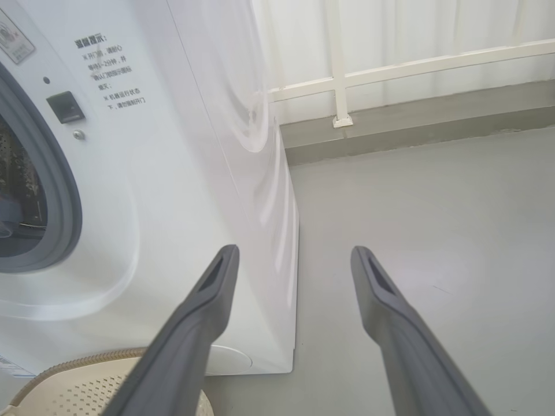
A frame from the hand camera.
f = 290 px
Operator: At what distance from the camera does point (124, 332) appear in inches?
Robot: 15.4
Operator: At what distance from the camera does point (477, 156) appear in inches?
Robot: 32.4
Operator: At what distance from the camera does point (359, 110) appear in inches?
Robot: 44.4
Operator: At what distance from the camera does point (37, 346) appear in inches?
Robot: 17.5
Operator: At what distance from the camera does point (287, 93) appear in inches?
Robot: 37.9
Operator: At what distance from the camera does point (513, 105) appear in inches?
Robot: 35.0
